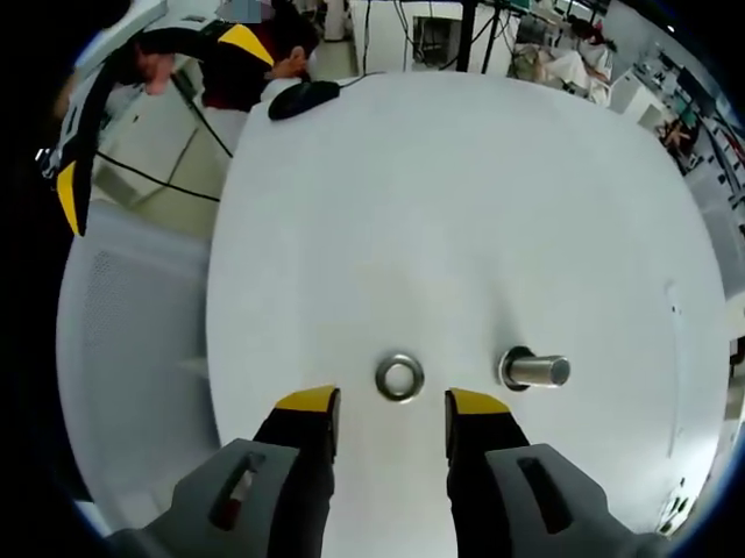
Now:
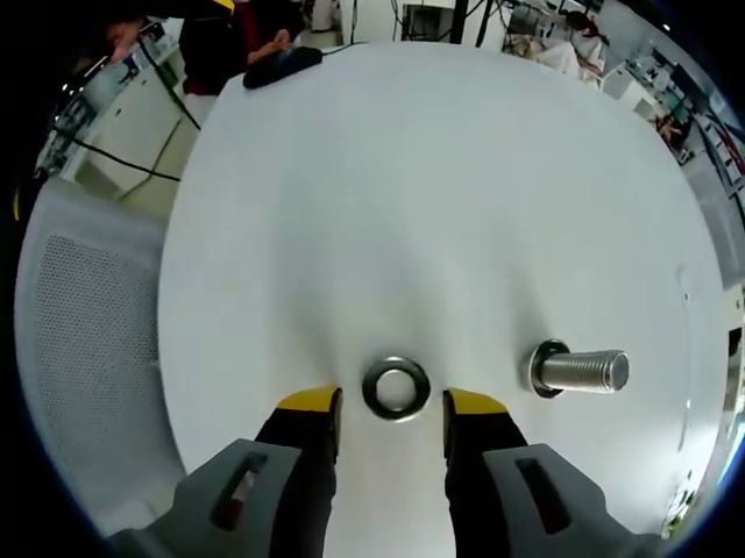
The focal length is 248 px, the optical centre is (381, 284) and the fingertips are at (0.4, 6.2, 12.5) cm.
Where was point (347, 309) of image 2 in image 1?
[360, 320]
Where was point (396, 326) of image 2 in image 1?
[396, 331]
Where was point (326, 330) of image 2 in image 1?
[343, 336]
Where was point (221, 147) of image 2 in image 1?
[253, 178]
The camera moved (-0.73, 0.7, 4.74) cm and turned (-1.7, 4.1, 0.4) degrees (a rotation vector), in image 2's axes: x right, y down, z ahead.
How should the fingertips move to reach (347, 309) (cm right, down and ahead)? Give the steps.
Match in image 1: (360, 320)
Lens distortion: small
Without the rotation = (360, 320) rotated by (1.7, -4.1, -0.4) degrees = (342, 313)
Parallax in x = 342 - 347 = -5 px, too small to triangulate
Depth ~ 13.5 cm
Right of the camera = (x - centre x) * depth / focal length = (347 - 381) * 13.5 / 248 = -1.9 cm
Down from the camera = (y - centre y) * depth / focal length = (309 - 284) * 13.5 / 248 = 1.4 cm
From the fingertips = (right, down, depth) - fingertips = (-1.9, 1.4, 13.5) - (0.4, 6.2, 12.5) = (-2.3, -4.8, 1.0) cm
If I closed now, would that point be between the fingertips? no
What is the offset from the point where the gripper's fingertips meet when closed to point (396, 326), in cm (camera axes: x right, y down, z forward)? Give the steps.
Match in image 1: (396, 331)
Lens distortion: too large to triangulate
Depth ~ 13.3 cm
Right of the camera = (x - centre x) * depth / focal length = (396 - 381) * 13.3 / 248 = 0.8 cm
Down from the camera = (y - centre y) * depth / focal length = (326 - 284) * 13.3 / 248 = 2.3 cm
From the fingertips = (right, down, depth) - fingertips = (0.8, 2.3, 13.3) - (0.4, 6.2, 12.5) = (0.4, -3.9, 0.8) cm
If I closed now, would that point be between the fingertips? no
